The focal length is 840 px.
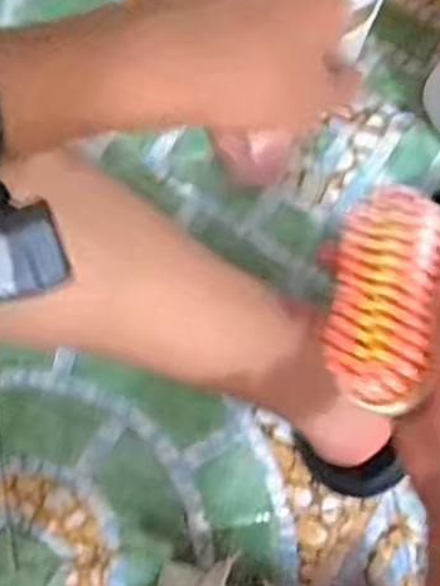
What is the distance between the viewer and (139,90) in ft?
0.906

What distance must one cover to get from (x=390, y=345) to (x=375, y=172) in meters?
0.310

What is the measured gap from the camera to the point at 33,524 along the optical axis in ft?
2.129

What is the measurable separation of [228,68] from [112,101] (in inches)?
1.72

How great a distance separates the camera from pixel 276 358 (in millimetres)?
541

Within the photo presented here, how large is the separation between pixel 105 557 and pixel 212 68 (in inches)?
18.36

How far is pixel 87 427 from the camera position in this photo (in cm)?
66.2

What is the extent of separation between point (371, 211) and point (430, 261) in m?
0.045

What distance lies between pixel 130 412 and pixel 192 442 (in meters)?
0.054

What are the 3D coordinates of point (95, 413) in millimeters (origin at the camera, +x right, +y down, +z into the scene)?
(-99, 95, 663)

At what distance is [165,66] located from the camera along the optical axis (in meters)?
0.276

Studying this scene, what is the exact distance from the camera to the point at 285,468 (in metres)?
0.664

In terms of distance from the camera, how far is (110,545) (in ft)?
2.136

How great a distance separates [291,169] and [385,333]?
0.306 meters

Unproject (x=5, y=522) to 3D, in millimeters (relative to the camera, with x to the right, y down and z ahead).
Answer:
(-165, 176, 648)

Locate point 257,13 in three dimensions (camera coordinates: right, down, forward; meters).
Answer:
(0.013, -0.100, 0.298)

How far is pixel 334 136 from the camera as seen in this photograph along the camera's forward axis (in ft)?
2.322

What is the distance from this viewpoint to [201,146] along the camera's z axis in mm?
696
